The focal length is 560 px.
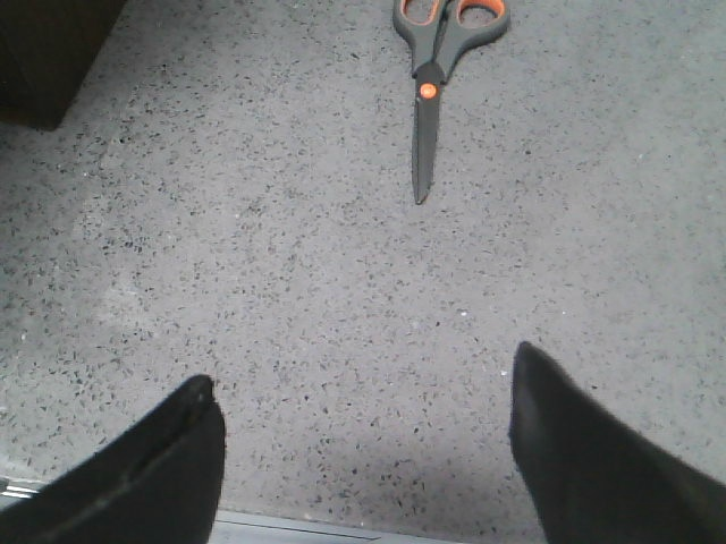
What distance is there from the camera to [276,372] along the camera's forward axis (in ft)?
0.838

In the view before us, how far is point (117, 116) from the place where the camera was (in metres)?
0.311

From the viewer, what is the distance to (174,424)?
92 millimetres

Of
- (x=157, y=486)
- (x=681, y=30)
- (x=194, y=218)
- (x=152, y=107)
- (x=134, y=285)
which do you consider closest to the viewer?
(x=157, y=486)

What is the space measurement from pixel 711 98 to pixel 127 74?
1.244 ft

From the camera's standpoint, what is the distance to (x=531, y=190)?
1.065ft

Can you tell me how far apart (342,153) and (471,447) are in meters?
0.171

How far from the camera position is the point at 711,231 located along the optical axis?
0.327m

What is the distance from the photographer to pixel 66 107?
0.306m

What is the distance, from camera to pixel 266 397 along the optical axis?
0.819 ft

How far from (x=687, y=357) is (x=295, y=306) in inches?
7.87

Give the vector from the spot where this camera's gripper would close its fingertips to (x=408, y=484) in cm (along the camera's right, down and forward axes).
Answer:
(1.8, 6.4, 12.3)

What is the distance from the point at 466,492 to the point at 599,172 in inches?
8.08

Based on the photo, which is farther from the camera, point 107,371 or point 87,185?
point 87,185

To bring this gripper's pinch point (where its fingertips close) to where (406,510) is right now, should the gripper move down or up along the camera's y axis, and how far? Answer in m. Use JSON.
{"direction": "down", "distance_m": 0.073}

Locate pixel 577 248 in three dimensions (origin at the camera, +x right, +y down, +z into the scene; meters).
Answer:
(0.120, -0.006, 0.309)

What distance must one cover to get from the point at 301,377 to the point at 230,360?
33 mm

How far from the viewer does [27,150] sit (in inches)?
11.55

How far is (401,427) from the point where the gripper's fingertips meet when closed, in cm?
14.2

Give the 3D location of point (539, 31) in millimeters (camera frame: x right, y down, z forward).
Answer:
(126, -160, 395)

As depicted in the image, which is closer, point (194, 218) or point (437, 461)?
point (437, 461)

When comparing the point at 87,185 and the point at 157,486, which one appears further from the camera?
the point at 87,185

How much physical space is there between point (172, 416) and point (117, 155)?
241 mm

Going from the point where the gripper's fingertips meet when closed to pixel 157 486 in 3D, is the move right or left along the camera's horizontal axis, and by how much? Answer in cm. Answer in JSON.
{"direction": "left", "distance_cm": 3.3}

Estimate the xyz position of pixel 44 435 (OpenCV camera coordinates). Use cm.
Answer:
(-12.9, 7.2, 23.1)

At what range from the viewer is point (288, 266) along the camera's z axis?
28.1 centimetres

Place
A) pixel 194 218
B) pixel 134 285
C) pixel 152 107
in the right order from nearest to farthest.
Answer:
pixel 134 285 < pixel 194 218 < pixel 152 107
